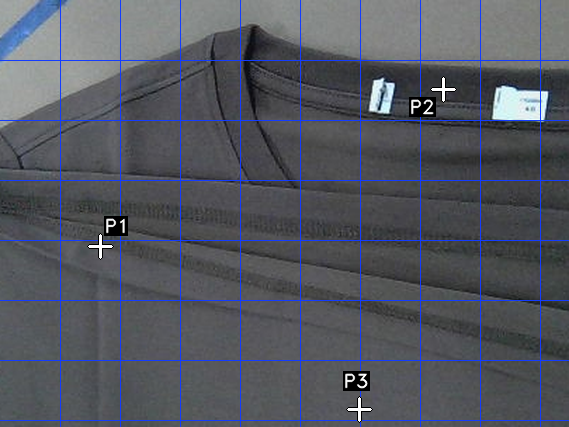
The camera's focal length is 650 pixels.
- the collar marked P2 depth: 265 millimeters
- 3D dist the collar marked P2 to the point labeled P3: 147 millimeters
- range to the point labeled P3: 299 millimeters
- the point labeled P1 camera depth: 330 millimeters
